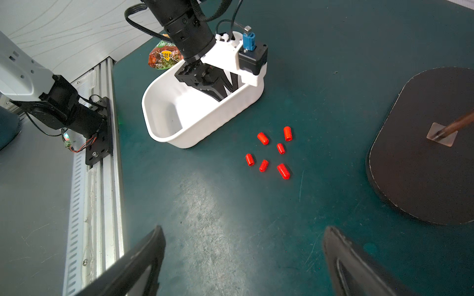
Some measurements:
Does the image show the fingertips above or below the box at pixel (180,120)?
Below.
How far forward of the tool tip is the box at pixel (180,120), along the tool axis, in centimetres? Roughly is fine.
31 cm.
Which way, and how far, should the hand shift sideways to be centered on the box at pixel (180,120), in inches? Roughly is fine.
6 in to the left.
